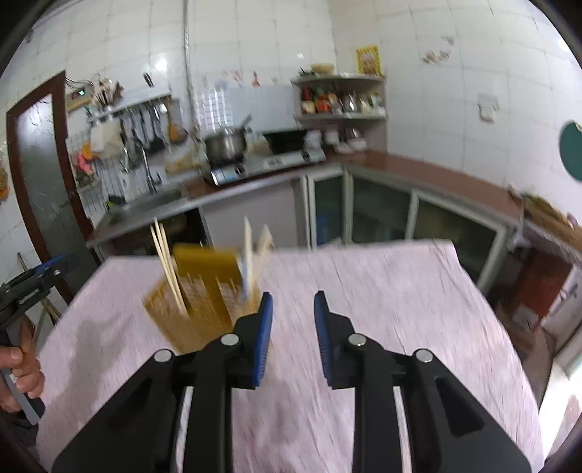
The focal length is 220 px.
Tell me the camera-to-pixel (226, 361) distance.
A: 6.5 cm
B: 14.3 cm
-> A
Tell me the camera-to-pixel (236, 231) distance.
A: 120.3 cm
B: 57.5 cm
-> A
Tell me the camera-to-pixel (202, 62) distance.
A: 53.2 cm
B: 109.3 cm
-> B
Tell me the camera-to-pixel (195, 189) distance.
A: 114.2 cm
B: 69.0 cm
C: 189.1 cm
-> A
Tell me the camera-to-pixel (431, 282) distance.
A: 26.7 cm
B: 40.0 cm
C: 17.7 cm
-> B
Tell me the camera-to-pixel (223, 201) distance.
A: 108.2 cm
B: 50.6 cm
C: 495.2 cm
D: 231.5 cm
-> A
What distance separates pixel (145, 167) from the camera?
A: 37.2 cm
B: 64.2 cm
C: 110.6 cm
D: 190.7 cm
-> C
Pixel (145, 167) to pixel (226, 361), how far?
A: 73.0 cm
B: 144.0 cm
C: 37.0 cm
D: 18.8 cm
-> B
